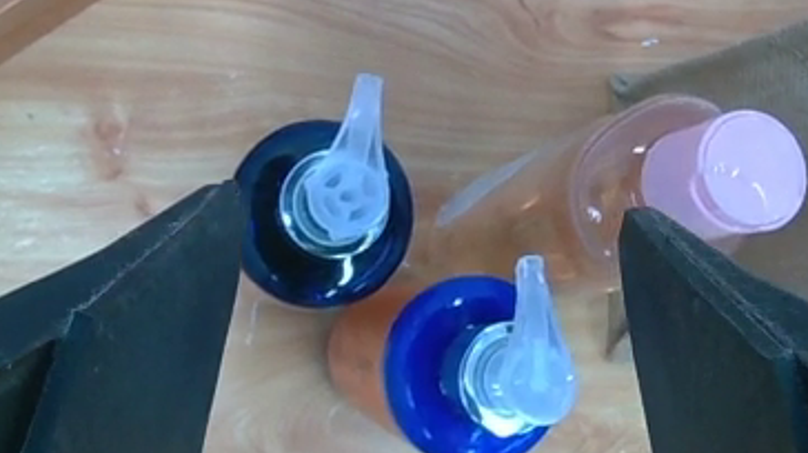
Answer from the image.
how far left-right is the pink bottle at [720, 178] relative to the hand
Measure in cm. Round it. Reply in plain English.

Close to 7cm right.

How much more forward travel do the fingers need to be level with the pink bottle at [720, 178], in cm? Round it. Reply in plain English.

Something like 4cm.

